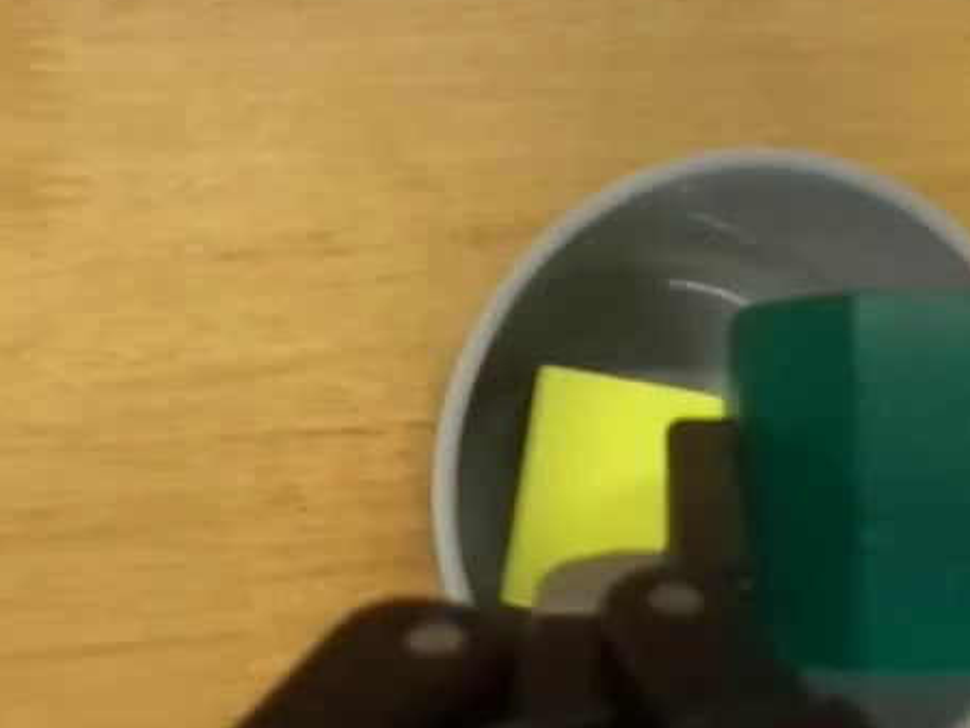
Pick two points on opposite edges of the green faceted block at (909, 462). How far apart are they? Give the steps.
Physical size: about 3.7 cm
Edges: (908, 294), (912, 670)
Size in the image = sqrt((912 - 908)^2 + (670 - 294)^2) = 376 px
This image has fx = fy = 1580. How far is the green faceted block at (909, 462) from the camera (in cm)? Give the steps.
Distance = focal length * physical size / size in the image = 1580 * 3.7 / 376 = 15.5 cm
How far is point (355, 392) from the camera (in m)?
0.249
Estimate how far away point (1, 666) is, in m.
0.234
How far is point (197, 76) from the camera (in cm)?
24.5
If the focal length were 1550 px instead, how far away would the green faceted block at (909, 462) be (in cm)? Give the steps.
Distance = focal length * physical size / size in the image = 1550 * 3.7 / 376 = 15.3 cm
